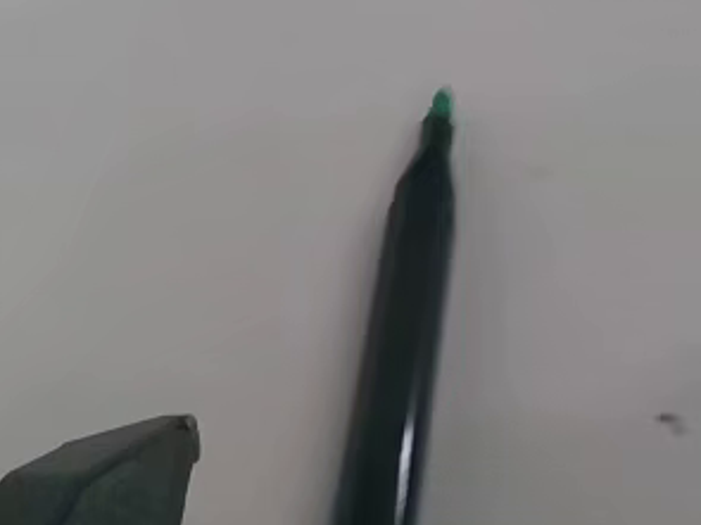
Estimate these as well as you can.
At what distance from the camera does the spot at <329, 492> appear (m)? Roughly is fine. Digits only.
0.12
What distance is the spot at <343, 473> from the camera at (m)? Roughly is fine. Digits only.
0.12
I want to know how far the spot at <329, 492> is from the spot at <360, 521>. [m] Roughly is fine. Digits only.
0.01
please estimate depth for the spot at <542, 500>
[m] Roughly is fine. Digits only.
0.11
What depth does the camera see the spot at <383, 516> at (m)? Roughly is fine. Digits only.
0.11
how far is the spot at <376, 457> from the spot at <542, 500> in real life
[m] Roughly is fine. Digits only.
0.02
